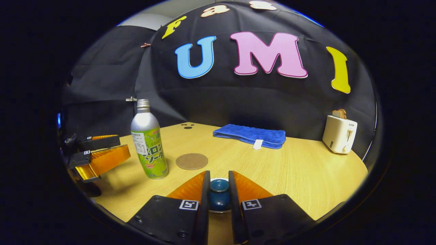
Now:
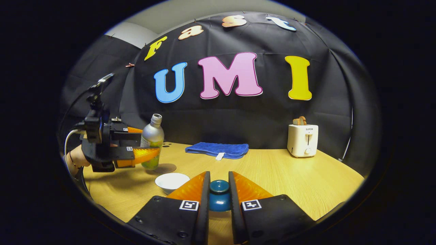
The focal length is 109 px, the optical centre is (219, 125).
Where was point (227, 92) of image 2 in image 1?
[267, 70]
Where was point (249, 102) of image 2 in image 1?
[291, 84]
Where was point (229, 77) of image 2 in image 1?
[270, 54]
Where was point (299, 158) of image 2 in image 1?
[337, 154]
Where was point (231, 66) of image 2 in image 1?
[271, 44]
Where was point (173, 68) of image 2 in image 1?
[198, 42]
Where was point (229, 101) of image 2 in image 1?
[269, 80]
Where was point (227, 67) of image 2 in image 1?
[267, 44]
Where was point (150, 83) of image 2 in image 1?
[170, 59]
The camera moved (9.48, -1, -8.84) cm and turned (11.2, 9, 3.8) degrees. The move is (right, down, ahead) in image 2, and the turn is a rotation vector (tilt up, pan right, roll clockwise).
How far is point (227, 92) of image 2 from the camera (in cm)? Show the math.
In image 1: (267, 70)
Lens distortion: too large to triangulate
Estimated depth ≈ 59.0 cm
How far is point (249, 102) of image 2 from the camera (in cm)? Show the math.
In image 1: (291, 84)
Lens distortion: too large to triangulate
Estimated depth ≈ 55.9 cm
